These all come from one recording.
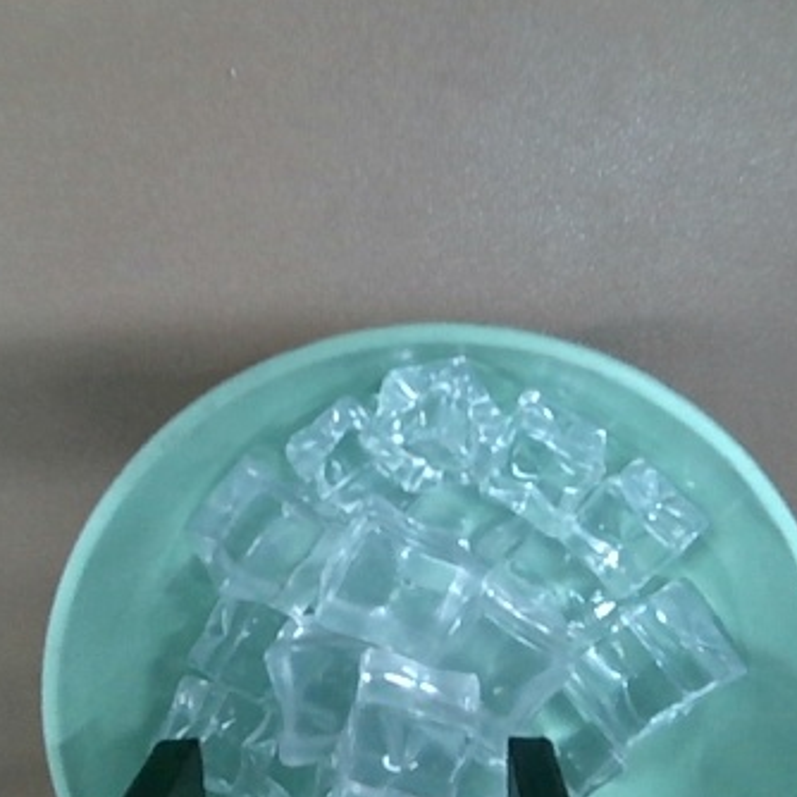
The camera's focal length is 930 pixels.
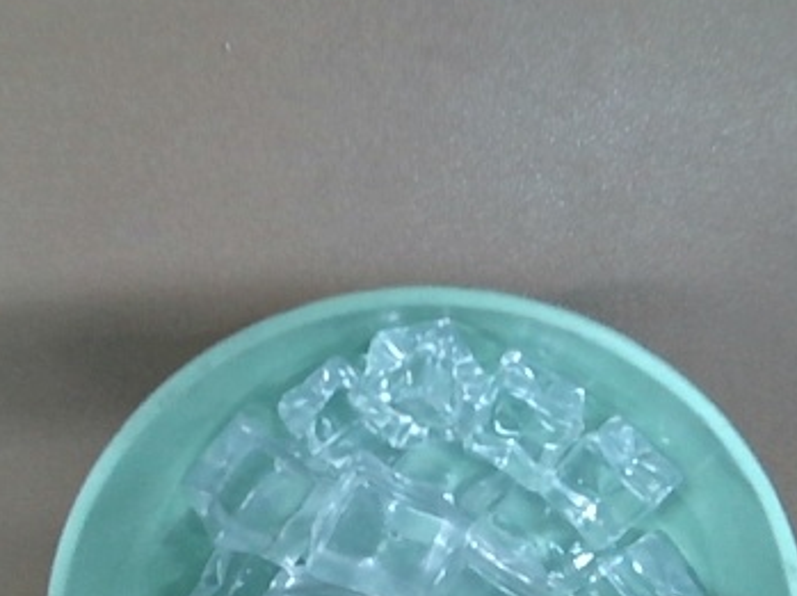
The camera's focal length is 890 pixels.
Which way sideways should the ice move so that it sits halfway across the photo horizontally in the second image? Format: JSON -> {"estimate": "left"}
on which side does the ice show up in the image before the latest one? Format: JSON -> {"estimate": "right"}
